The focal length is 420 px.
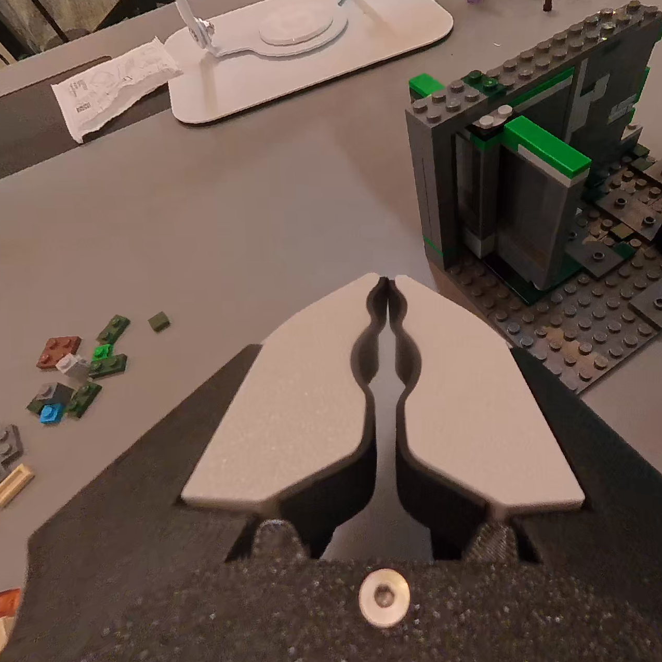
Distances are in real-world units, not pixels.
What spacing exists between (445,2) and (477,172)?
0.280 metres

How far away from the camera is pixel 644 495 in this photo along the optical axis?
6.0 cm

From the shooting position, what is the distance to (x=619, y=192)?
0.603ft

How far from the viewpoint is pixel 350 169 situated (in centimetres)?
25.2

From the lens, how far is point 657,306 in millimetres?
152

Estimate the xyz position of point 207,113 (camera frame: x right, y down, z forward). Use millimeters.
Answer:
(-86, -161, 314)

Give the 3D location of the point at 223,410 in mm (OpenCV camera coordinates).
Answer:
(-19, 14, 83)

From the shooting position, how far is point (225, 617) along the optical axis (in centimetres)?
5.1

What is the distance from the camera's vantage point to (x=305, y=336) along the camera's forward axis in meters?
0.100

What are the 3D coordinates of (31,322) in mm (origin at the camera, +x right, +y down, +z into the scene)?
(-157, -7, 254)

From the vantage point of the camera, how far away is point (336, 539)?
0.511 feet

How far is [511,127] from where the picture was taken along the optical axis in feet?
0.430

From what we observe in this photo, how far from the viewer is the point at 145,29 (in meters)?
0.424

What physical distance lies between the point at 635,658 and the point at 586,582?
0.40 inches
